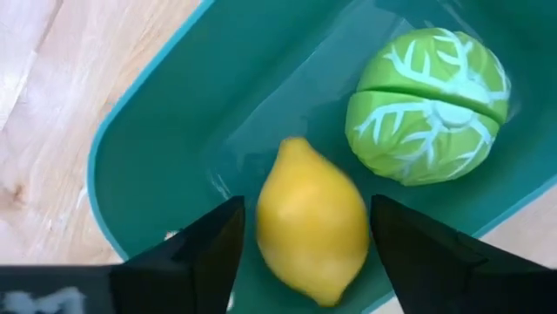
If I drag the yellow lemon straight away from the light-green round fruit near 426,105, which way does it move in the image, right or left? -> left
If the image were flipped vertically, which would be further left, the yellow lemon or the light-green round fruit near 426,105? -> the yellow lemon
